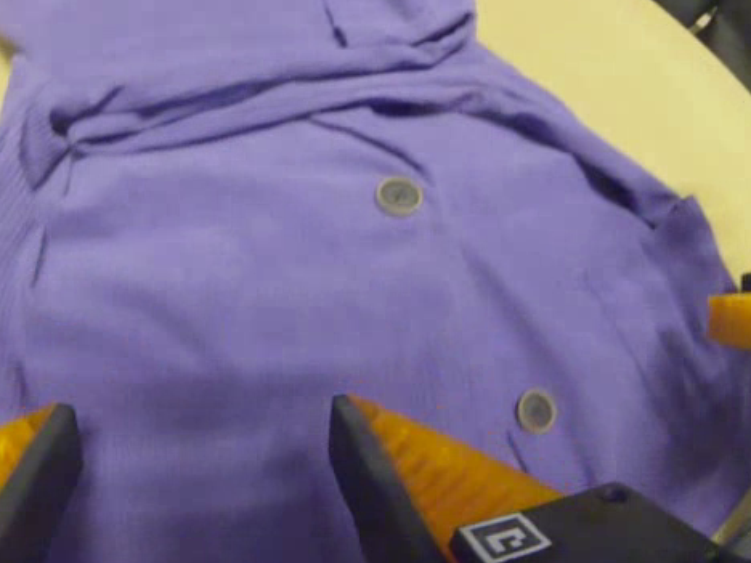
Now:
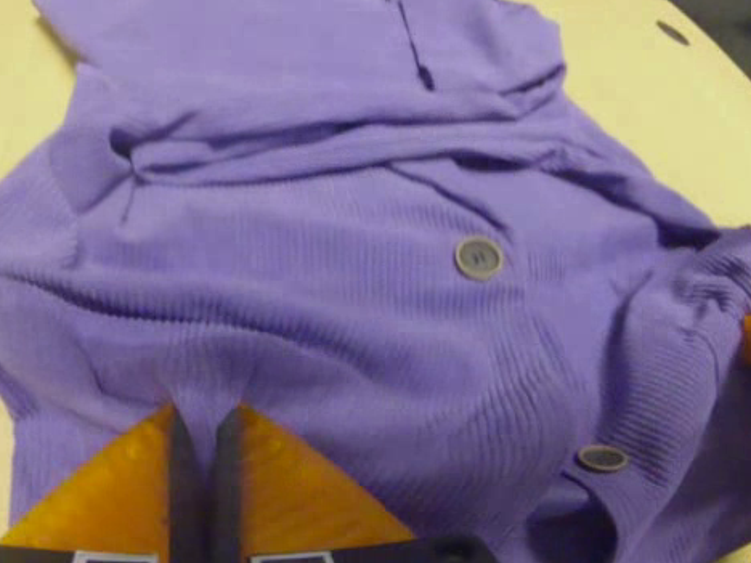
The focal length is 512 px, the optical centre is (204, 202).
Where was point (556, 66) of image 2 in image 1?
[464, 15]
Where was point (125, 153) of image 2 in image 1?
[62, 131]
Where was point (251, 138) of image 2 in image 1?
[177, 105]
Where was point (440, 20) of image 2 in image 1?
out of view
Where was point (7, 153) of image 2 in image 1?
out of view
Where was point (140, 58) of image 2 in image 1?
[69, 45]
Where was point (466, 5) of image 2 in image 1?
out of view
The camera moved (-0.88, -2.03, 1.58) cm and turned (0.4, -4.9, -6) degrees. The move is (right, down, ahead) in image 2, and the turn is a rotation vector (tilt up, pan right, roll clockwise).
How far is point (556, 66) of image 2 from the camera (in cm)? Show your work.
Same point in image 1: (464, 15)
Lens distortion: too large to triangulate
Depth by eye ~ 26.1 cm
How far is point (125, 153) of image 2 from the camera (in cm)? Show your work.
Same point in image 1: (62, 131)
Lens distortion: too large to triangulate
Depth by eye ~ 24.6 cm
